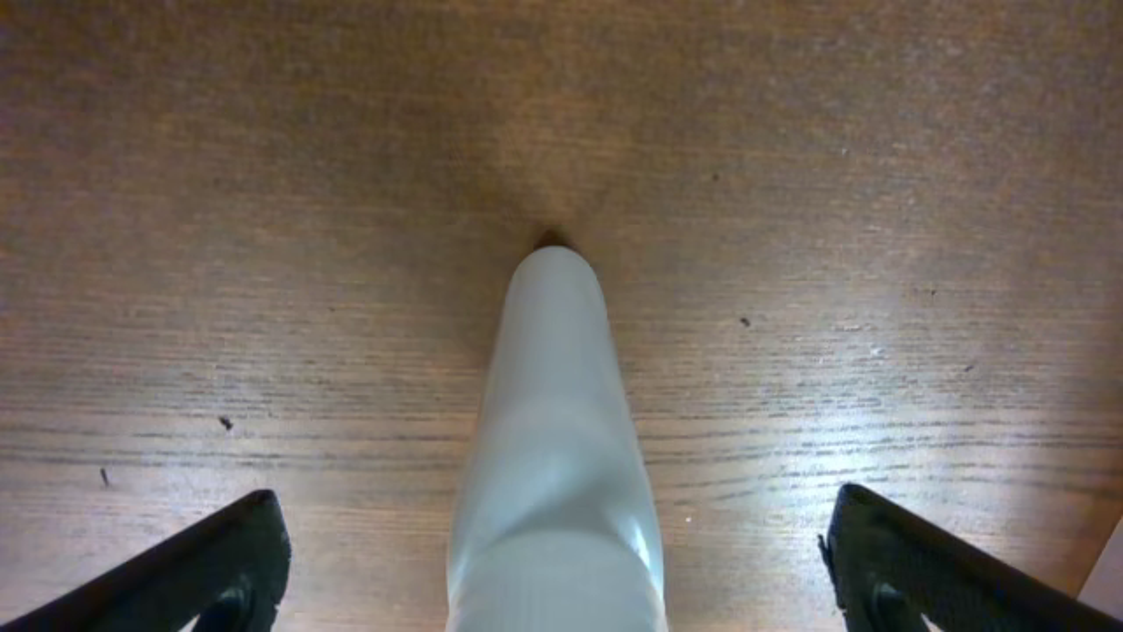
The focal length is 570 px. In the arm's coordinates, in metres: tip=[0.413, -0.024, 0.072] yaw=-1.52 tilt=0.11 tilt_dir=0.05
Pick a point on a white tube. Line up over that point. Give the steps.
White tube: pixel (555, 550)
Where the gripper would land: (560, 336)
Offset right in the picture ≈ 0.001 m
Offset up in the picture ≈ 0.012 m (measured in the arm's xy plane; from this camera angle, the point appears below the landing spot)
Picture right, in the arm's axes = (cos(yaw), sin(yaw)) = (cos(-1.52), sin(-1.52)) = (0.051, -0.999)
Picture up, in the arm's axes = (-sin(yaw), cos(yaw)) = (0.999, 0.051)
Move = offset right · picture right + offset up · picture up = 0.001 · (0.051, -0.999) + 0.012 · (0.999, 0.051) = (0.012, 0.000) m
New position = tip + move = (0.413, -0.024) + (0.012, 0.000) = (0.425, -0.024) m
Distance to move = √(0.012² + 0.000²) = 0.012 m
Already lined up (within 0.02 m)? 0.012 < 0.02, so yes
